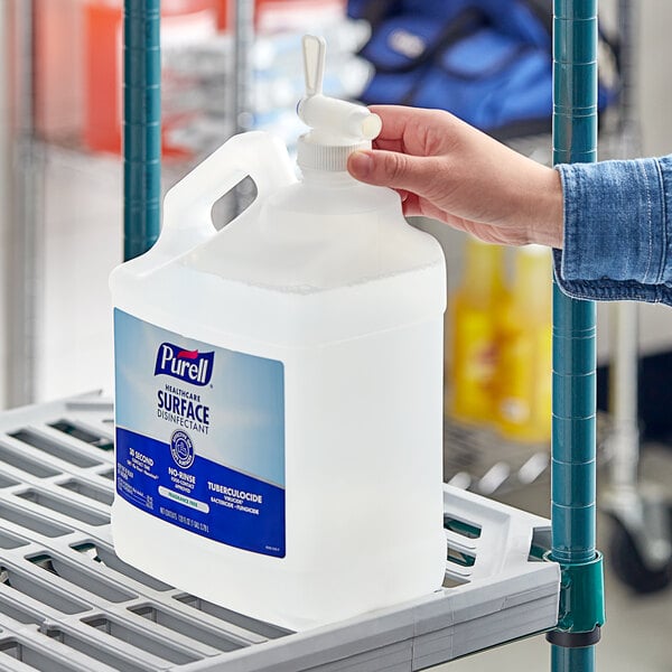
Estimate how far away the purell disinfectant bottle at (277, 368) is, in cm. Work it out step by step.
Edge pixels: (307, 37), (307, 629)
True size ~ 30.6 cm
Size in pixels = 629 - 37 = 592 px
Focal length ~ 2490 px
Depth = focal length * true size / size in pixels = 2490 * 30.6 / 592 = 128.7 cm
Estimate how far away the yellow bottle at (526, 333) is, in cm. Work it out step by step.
Edge pixels: (528, 246), (522, 442)
True size ~ 30.0 cm
Size in pixels = sqrt((528 - 522)**2 + (442 - 246)**2) = 196 px
Depth = focal length * true size / size in pixels = 2490 * 30.0 / 196 = 381.1 cm
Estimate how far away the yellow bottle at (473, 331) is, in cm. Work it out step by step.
Edge pixels: (482, 243), (467, 422)
True size ~ 27.8 cm
Size in pixels = sqrt((482 - 467)**2 + (422 - 243)**2) = 180 px
Depth = focal length * true size / size in pixels = 2490 * 27.8 / 180 = 384.6 cm
